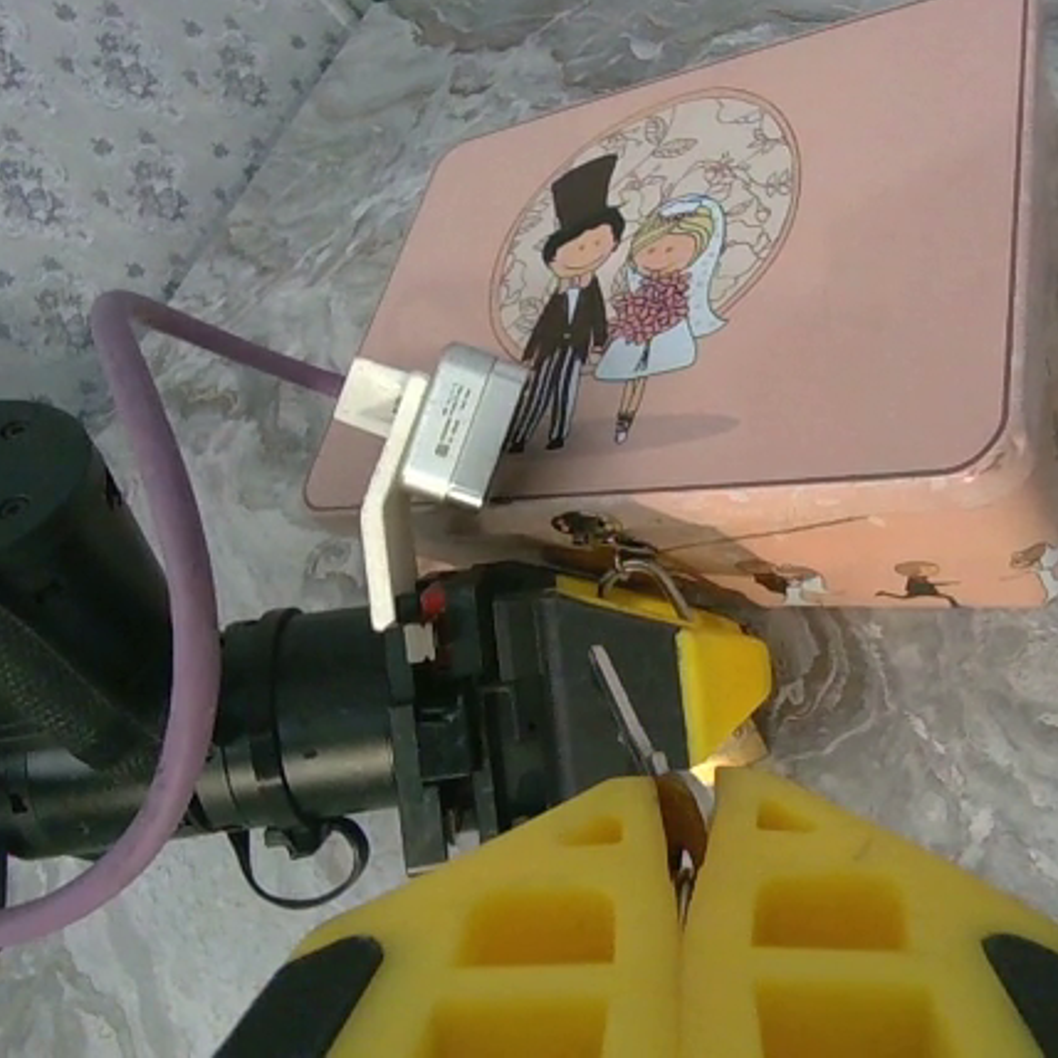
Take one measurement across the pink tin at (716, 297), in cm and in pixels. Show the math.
Real size ≈ 17.8 cm
Edges: (716, 63), (716, 584)
Size in pixels = 584 - 63 = 521 px
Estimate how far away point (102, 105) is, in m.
0.662
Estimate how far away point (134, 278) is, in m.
0.693
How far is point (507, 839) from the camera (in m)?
0.078
